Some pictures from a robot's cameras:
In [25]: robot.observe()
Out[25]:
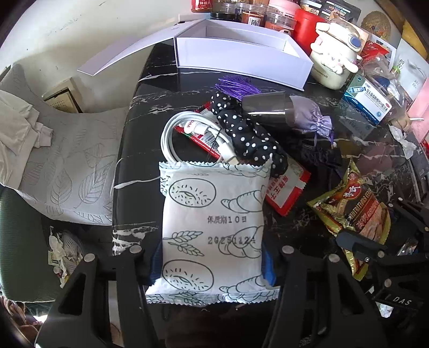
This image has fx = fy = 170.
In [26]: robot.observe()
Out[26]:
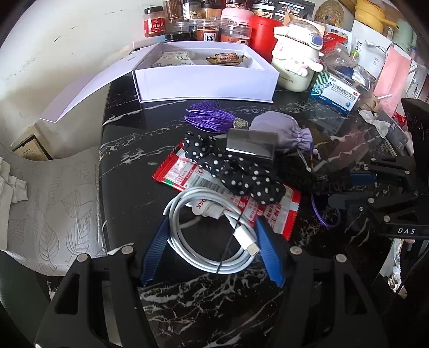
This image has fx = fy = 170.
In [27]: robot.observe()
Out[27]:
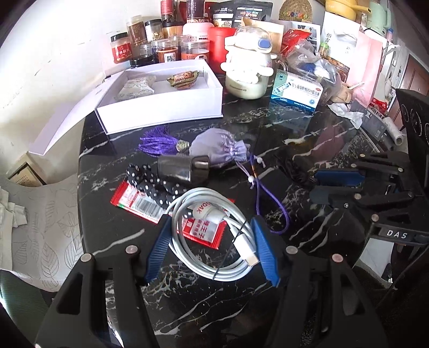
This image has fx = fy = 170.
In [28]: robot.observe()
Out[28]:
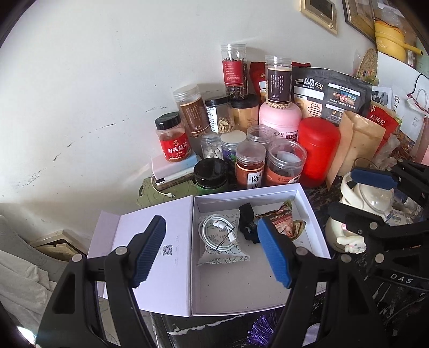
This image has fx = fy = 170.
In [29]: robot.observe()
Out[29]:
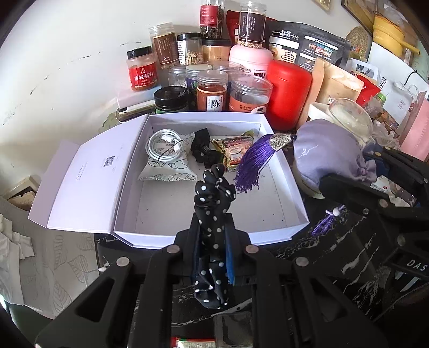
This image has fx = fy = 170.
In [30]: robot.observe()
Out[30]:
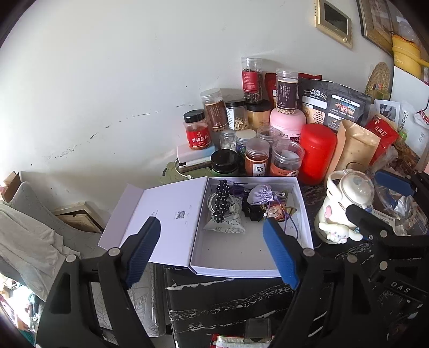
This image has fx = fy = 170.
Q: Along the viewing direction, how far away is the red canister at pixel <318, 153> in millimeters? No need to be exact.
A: 344 mm.
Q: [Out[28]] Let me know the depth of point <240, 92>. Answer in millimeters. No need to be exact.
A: 361 mm.
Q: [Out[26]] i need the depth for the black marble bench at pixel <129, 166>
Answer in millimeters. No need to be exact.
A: 166 mm.
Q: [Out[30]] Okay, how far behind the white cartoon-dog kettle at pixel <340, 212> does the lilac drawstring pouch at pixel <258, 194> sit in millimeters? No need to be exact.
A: 128 mm.
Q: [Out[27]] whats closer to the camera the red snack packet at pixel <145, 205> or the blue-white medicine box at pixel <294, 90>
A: The red snack packet.
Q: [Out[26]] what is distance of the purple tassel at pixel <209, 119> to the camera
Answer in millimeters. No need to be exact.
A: 206 mm.
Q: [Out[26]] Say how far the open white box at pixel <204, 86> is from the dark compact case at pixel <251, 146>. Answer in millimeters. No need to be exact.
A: 147 mm.
